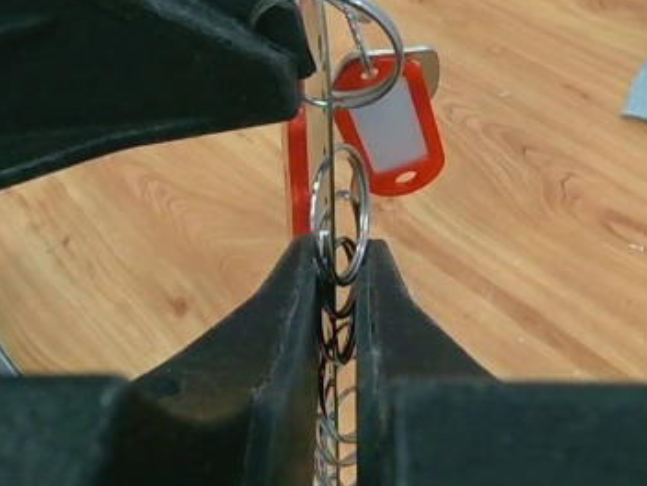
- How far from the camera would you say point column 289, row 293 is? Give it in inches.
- 4.4 inches
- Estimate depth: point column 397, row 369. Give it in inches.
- 3.3 inches
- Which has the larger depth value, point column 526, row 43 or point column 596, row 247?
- Point column 526, row 43
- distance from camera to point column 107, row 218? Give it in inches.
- 24.1 inches
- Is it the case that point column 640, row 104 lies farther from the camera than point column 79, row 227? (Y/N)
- N
